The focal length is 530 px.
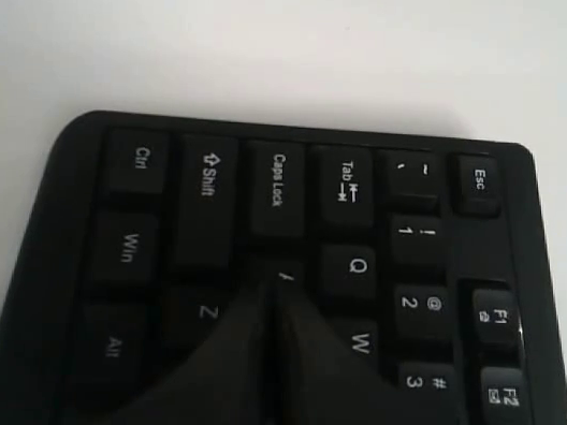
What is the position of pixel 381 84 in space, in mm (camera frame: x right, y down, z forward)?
(34, -45, 186)

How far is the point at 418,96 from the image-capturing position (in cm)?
18.6

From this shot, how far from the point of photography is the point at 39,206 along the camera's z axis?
141 millimetres

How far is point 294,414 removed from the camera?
6.7 centimetres

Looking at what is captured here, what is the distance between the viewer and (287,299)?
104 mm

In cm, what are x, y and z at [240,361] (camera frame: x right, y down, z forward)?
(-0.7, 2.2, 8.0)

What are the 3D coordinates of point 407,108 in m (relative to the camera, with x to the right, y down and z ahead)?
(0.043, -0.036, 0.184)

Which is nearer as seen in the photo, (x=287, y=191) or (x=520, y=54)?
(x=287, y=191)

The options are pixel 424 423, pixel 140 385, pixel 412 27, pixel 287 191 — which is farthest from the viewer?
pixel 412 27

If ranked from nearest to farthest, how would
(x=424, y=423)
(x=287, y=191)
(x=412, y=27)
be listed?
(x=424, y=423) → (x=287, y=191) → (x=412, y=27)

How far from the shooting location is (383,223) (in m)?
0.146

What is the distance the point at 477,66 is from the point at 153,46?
0.379 ft

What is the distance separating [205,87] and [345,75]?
1.92 inches

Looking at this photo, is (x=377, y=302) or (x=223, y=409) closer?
(x=223, y=409)

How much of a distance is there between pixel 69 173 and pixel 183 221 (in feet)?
0.116

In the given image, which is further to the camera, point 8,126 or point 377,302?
point 8,126

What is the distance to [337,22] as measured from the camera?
0.627ft

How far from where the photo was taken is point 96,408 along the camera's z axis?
0.123 metres

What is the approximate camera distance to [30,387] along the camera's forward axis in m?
0.125

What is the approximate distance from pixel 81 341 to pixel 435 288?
0.090m

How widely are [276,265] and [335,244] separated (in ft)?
0.057

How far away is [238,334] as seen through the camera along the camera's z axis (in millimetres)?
89

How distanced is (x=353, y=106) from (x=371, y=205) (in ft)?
0.159
